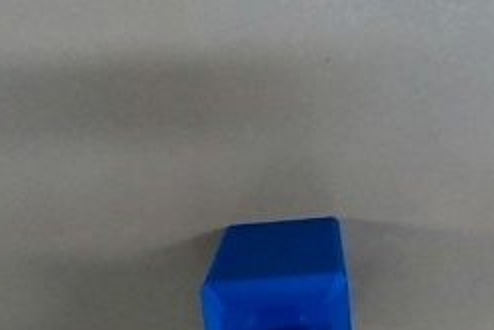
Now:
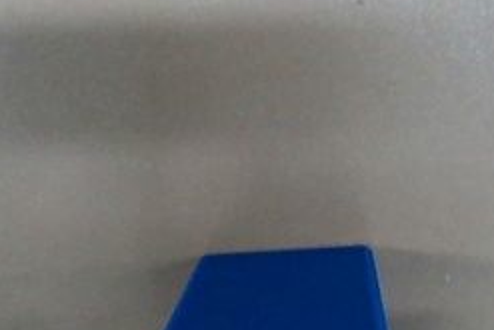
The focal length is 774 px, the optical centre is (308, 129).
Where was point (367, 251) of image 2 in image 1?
[335, 220]
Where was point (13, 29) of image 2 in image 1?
[103, 79]
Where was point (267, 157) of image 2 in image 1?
[269, 159]
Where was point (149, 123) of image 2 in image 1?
[192, 138]
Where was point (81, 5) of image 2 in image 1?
[148, 63]
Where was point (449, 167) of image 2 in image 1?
[386, 163]
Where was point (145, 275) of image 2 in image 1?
[189, 239]
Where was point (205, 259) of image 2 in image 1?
[229, 226]
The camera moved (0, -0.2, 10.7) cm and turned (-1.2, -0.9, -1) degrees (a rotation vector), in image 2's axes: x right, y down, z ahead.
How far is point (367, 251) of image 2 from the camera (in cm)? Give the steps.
In image 1: (335, 220)
Lens distortion: small
With the camera's turn undone = (335, 220) rotated by (1.2, 0.9, 1) degrees = (346, 204)
Parallax in y = 204 - 251 = -47 px
Pixels from centre = 204 - 129 = 75 px
Depth = (focal length * move down - pixels from centre * move ahead) / parallax = (774 * (-0.2) - 75 * 10.7) / (-47) = (-154.8 - 802.5) / (-47) = -957.3 / (-47) = 20.4 cm
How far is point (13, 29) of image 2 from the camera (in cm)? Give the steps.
In image 1: (103, 79)
Lens distortion: small
With the camera's turn undone = (103, 79) rotated by (1.2, 0.9, 1) degrees = (117, 59)
Parallax in x = 117 - 13 = 104 px
Pixels from centre = 117 - 308 = -191 px
Depth = (focal length * move right - pixels from centre * move ahead) / parallax = (774 * 0 - (-191) * 10.7) / 104 = (0 - (-2043.7)) / 104 = 2043.7 / 104 = 19.7 cm
